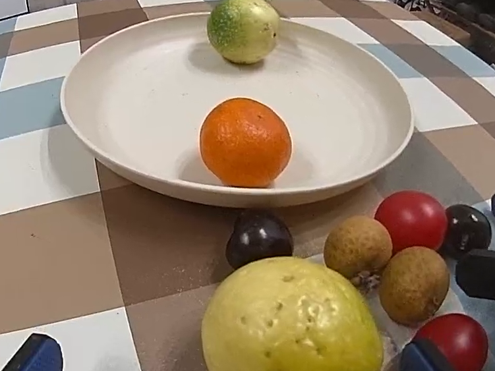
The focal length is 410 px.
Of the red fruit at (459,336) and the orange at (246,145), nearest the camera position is the red fruit.
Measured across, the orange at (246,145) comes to 4cm.
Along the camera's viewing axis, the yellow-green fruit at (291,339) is 9cm out.
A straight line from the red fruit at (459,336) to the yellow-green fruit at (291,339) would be 6cm long.
